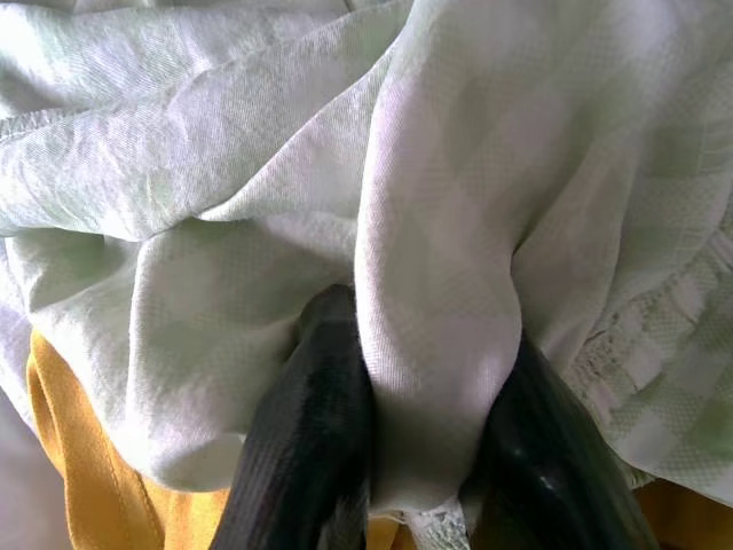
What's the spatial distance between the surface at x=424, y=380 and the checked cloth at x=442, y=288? Around 0.5 in
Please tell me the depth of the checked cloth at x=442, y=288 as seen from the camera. Around 2.5 in
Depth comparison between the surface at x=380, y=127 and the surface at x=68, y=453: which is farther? The surface at x=68, y=453
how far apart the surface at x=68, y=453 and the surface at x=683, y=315 Around 5.7 in
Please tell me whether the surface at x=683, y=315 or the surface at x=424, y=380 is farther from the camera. The surface at x=683, y=315
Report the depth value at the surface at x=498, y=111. Around 2.8 in
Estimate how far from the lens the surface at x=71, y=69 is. Around 3.9 in
